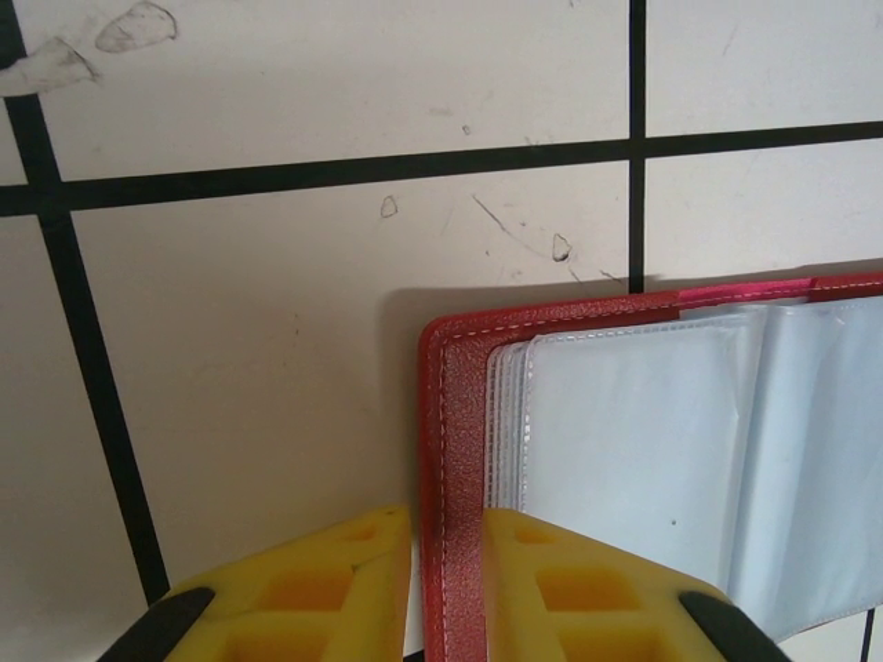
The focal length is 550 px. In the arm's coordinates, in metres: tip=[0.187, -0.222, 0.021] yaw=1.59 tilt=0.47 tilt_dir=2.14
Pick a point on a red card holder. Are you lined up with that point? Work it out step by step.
Red card holder: pixel (458, 344)
Spot straight below the gripper: (423, 502)
Offset right in the image ≈ 0.008 m
Offset up in the image ≈ 0.031 m
Image right, in the arm's axes = (cos(yaw), sin(yaw)) = (cos(1.59), sin(1.59)) = (-0.019, 1.000)
Image up, in the arm's axes = (-sin(yaw), cos(yaw)) = (-1.000, -0.019)
Move = offset right · image right + offset up · image up = 0.008 · (-0.019, 1.000) + 0.031 · (-1.000, -0.019) = (-0.031, 0.007) m
Target = tip + move = (0.187, -0.222) + (-0.031, 0.007) = (0.156, -0.215) m
Distance to move = √((-0.031)² + 0.007²) = 0.032 m
Lined up (within 0.02 m)? 0.032 ≥ 0.02, so no
